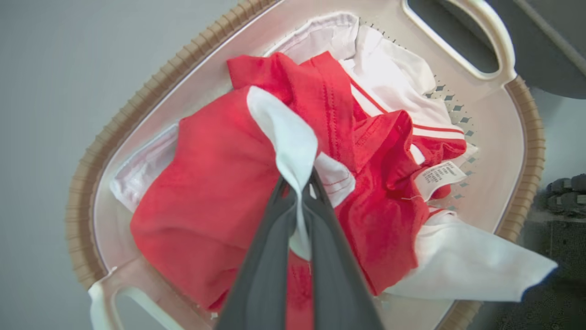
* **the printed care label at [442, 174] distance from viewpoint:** 6.2 inches
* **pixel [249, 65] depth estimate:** 6.0 inches
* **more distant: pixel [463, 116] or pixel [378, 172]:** pixel [463, 116]
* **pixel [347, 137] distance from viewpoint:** 5.9 inches
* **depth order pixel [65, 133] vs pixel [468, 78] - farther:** pixel [65, 133]
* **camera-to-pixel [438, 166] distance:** 6.3 inches
